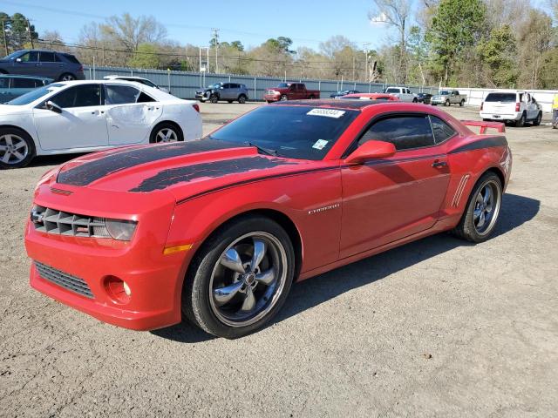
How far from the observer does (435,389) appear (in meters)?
2.53

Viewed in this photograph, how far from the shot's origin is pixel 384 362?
276 centimetres

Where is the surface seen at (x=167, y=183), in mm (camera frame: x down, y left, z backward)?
(-153, 660, -2777)

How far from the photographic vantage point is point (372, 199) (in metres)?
3.62

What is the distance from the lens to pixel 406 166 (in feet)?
13.0

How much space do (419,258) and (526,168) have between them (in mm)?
7061

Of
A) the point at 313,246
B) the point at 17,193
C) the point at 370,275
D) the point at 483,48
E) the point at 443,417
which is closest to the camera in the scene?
the point at 443,417

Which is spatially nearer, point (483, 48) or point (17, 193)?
point (17, 193)

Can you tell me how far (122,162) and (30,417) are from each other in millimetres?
1689

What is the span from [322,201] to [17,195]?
4.77 metres

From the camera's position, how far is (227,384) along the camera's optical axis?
8.27 feet

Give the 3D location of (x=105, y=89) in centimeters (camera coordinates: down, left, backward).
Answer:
(-217, 313, -845)

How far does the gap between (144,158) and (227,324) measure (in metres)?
1.35

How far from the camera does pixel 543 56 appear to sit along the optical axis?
58125mm

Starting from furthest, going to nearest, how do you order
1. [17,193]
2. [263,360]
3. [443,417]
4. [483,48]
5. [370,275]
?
[483,48]
[17,193]
[370,275]
[263,360]
[443,417]

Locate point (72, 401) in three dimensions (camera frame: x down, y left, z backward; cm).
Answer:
(97, 103, -234)

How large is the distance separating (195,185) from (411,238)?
2.25 m

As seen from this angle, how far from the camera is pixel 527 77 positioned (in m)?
60.0

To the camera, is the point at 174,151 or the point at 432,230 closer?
the point at 174,151

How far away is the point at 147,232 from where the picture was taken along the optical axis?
2.50 meters

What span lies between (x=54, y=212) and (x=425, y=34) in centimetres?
7385

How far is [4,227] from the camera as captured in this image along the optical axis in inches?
191
